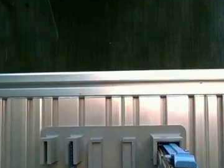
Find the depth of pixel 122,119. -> 0.347 m
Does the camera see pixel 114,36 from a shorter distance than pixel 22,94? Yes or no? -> no
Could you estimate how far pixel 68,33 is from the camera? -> 1.210 m
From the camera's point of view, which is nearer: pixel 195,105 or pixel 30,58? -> pixel 195,105
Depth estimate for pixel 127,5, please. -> 1.187 m
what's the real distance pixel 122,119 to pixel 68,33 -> 0.935 m
